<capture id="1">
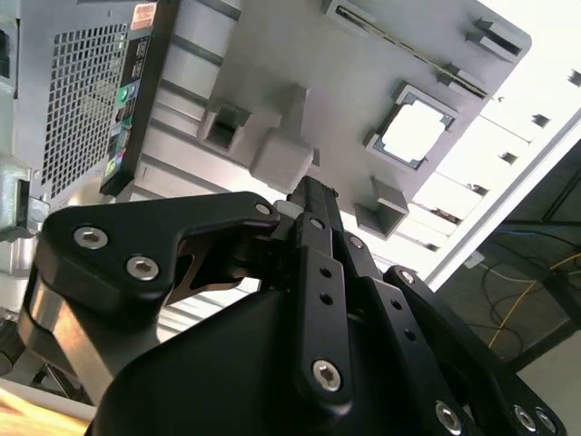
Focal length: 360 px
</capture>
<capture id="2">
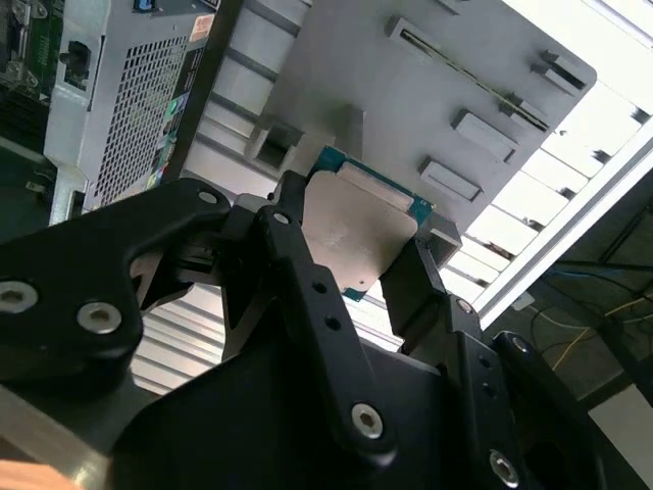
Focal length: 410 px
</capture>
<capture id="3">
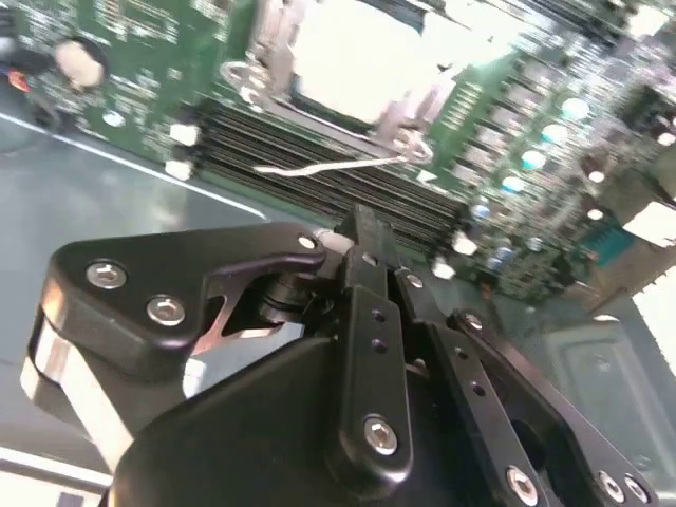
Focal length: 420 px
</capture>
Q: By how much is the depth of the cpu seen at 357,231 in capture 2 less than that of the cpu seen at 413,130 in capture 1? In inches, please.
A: 6.5
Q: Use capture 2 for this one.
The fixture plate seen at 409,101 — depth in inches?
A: 13.0
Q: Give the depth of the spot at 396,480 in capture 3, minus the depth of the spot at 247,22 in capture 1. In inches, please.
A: -9.1
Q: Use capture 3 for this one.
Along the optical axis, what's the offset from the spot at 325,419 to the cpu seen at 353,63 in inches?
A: 4.1
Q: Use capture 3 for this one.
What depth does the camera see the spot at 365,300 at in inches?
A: 3.8
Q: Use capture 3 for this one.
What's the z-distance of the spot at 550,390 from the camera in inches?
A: 4.0
